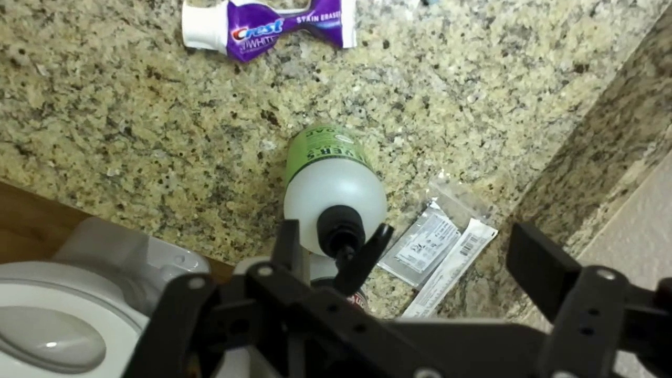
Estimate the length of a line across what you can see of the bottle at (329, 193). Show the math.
Physical size ≈ 6.3 cm
Edges: (285, 218), (372, 169)
Size in pixels = sqrt((372 - 285)^2 + (218 - 169)^2) = 100 px
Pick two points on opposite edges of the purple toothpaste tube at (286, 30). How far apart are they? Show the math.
Physical size ≈ 12.5 cm
Edges: (182, 30), (354, 30)
Size in pixels = 354 - 182 = 172 px
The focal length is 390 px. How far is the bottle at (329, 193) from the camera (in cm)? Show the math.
Depth = focal length * physical size / size in pixels = 390 * 6.3 / 100 = 24.6 cm
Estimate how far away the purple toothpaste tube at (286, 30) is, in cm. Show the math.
Depth = focal length * physical size / size in pixels = 390 * 12.5 / 172 = 28.3 cm
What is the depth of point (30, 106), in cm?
31.3
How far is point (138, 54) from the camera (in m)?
0.303
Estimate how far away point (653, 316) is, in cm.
10.9
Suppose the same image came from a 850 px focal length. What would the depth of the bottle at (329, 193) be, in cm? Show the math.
Depth = focal length * physical size / size in pixels = 850 * 6.3 / 100 = 53.5 cm
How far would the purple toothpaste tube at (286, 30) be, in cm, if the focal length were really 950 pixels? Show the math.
Depth = focal length * physical size / size in pixels = 950 * 12.5 / 172 = 69.0 cm
